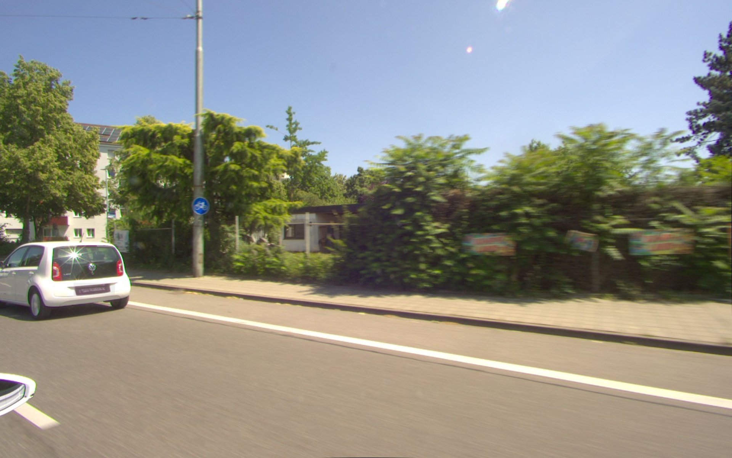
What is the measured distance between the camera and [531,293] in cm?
883

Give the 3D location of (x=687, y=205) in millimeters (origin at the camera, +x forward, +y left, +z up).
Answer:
(8430, -7230, 657)

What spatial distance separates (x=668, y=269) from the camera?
8.11 m

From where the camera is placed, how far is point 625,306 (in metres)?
7.73

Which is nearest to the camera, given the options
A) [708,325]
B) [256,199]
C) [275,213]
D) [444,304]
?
[708,325]

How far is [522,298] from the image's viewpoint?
343 inches

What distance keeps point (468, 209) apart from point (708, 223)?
4.91 metres

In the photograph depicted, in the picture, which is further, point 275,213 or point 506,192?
point 275,213

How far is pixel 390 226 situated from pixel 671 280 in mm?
6546

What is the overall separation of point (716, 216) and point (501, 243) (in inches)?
175

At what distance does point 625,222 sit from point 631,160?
2299 millimetres

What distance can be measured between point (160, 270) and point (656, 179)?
16796 mm

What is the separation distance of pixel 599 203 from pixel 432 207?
12.7 feet

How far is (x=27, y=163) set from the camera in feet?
90.0

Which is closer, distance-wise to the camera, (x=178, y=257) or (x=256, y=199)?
(x=178, y=257)

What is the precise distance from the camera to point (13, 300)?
25.8 ft

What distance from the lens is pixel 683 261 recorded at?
829 centimetres

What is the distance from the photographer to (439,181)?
903cm

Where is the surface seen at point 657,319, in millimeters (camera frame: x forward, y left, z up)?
(6561, -5094, -1407)

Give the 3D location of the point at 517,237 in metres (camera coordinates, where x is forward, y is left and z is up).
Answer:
(8.50, -3.43, -0.04)

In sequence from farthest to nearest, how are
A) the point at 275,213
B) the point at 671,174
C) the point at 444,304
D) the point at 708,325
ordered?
the point at 275,213
the point at 671,174
the point at 444,304
the point at 708,325

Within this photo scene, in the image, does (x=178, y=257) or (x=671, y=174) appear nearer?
(x=671, y=174)

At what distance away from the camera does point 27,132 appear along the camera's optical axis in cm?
3109
